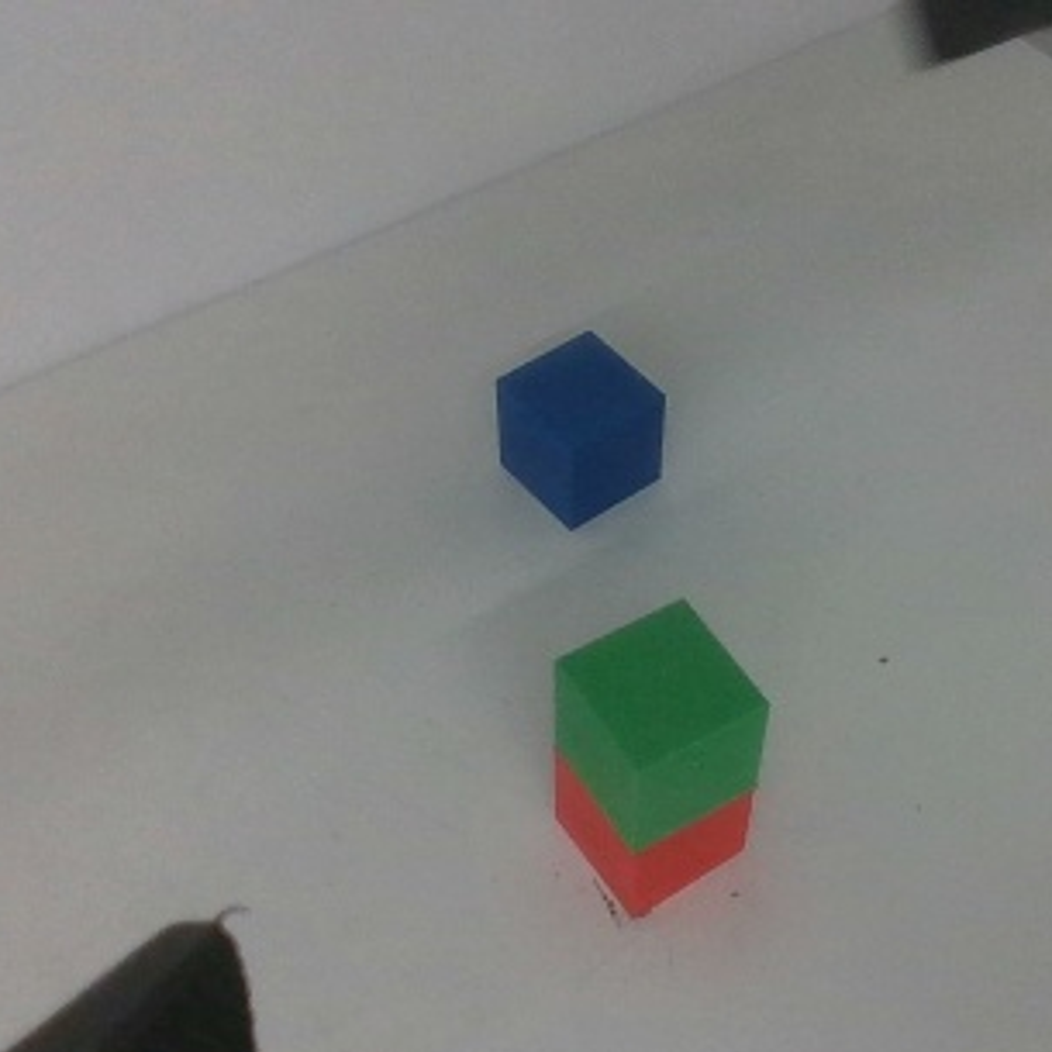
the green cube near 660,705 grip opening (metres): 0.066
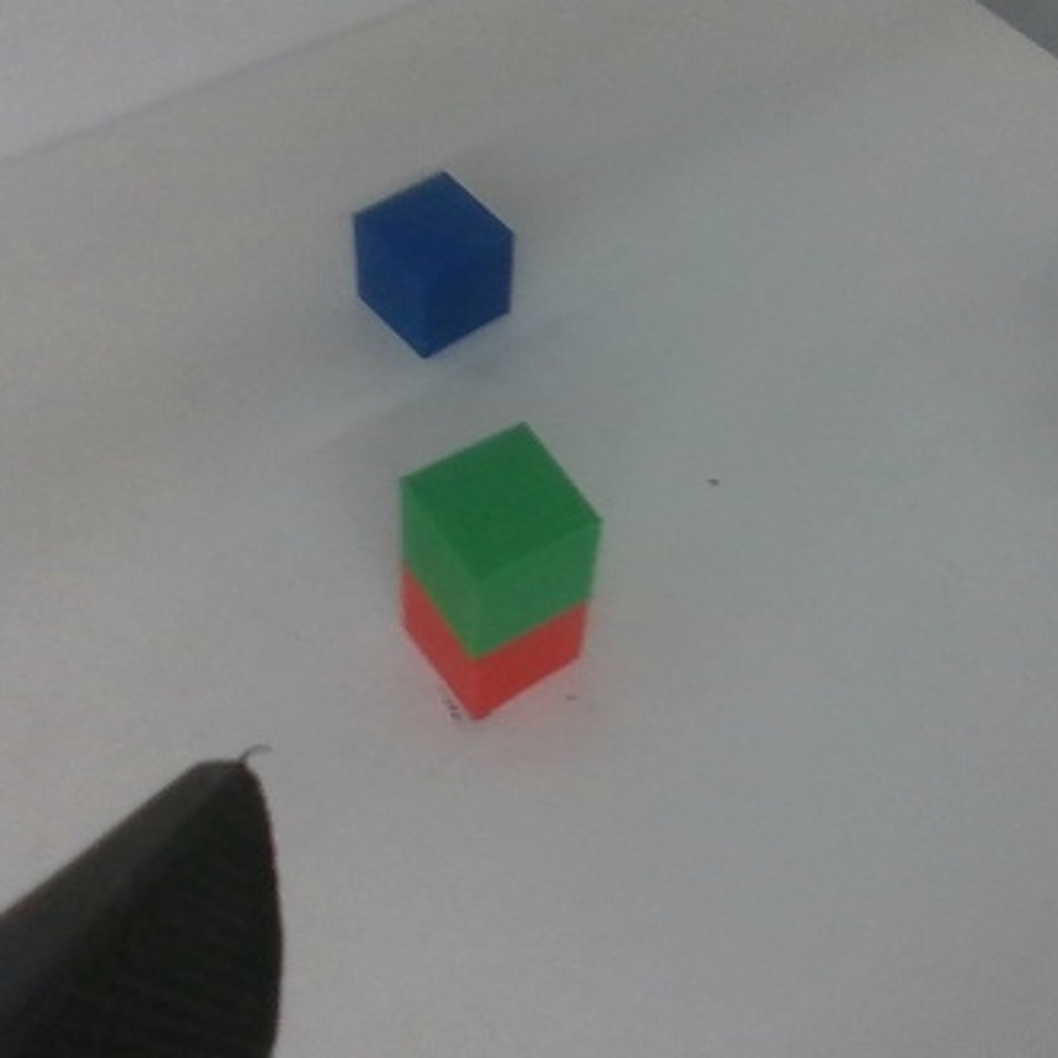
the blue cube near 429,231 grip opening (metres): 0.071
